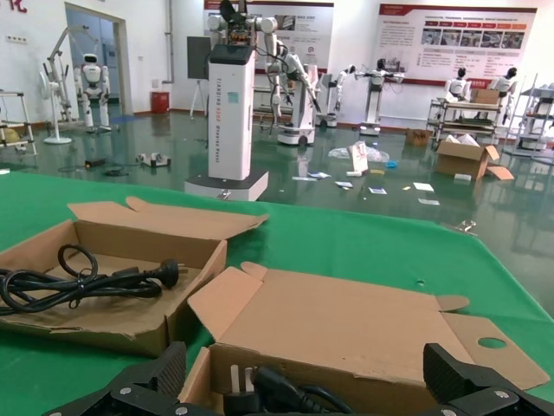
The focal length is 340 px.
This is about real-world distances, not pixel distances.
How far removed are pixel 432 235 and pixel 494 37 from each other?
718.5 cm

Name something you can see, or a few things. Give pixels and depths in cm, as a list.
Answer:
- black plug [269, 392]: 26.3 cm

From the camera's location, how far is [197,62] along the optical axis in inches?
277.58

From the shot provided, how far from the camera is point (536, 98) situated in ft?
17.73

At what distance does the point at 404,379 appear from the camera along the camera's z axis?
0.878 feet

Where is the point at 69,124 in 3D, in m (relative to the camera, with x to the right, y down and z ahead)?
(-3.512, -1.439, 5.640)

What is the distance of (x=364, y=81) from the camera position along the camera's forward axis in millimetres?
6790

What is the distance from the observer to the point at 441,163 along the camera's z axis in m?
4.64

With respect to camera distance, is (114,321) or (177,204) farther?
(177,204)

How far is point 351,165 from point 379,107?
9.558 ft

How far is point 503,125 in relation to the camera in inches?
231.51

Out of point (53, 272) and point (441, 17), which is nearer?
point (53, 272)

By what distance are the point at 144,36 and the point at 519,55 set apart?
7053 millimetres

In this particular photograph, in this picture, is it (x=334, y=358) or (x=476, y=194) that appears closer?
(x=334, y=358)

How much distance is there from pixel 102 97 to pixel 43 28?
121.7 centimetres

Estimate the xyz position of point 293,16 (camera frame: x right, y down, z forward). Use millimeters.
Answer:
(301, -3896, 6765)

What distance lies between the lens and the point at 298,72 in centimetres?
527.4

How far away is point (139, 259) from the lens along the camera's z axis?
0.52 metres
